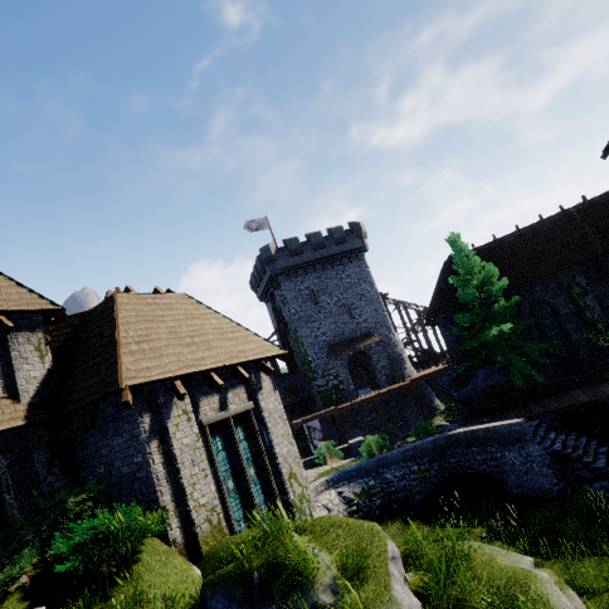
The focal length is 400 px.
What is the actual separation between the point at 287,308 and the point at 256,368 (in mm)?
27144

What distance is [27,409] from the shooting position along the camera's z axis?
977 centimetres

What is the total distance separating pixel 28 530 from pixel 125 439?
2513 millimetres

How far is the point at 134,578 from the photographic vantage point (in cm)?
755

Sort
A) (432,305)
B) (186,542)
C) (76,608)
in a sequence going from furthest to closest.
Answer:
1. (432,305)
2. (186,542)
3. (76,608)

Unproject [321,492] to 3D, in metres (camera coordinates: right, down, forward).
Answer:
(0.64, 7.68, 16.33)

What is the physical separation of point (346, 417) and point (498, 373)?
16754 mm

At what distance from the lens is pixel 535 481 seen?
50.2ft

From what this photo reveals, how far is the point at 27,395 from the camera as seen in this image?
9.97 m

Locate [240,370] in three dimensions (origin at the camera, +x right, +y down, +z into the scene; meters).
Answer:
(-1.99, 2.07, 12.29)

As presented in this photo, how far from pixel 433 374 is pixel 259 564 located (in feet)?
113

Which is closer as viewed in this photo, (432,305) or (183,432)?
(183,432)

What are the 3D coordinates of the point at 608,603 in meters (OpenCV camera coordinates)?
(6.52, 6.48, 9.09)

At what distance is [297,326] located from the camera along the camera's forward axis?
3983cm

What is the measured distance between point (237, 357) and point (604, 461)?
1346cm

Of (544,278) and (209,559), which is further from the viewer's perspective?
(544,278)

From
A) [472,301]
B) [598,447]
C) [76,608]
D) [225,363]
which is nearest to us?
[76,608]

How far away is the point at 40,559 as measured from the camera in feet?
26.5

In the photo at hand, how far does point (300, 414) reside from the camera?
4003 centimetres

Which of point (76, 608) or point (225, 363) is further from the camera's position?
point (225, 363)

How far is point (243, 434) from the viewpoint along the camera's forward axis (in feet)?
40.4

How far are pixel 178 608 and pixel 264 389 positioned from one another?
6.95 m

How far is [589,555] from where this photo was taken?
36.7 ft
